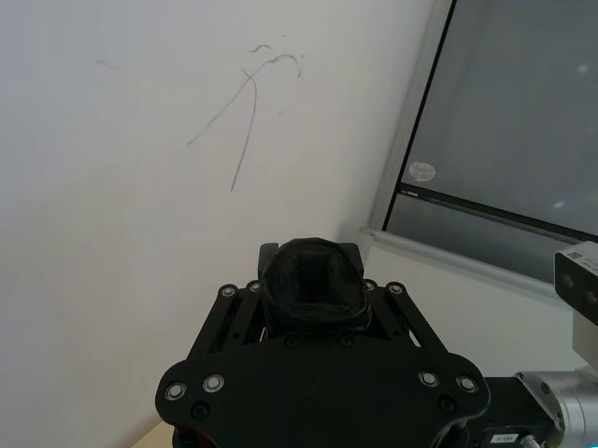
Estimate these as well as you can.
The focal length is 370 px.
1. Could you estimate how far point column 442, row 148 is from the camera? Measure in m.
0.961 m.
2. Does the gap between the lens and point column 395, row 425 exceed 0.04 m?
Yes.
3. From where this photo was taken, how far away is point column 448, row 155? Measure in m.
0.958 m.
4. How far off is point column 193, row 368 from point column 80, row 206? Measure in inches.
6.2 in.
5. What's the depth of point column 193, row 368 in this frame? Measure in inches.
4.4 in.
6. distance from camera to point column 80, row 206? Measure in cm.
22.2 cm.
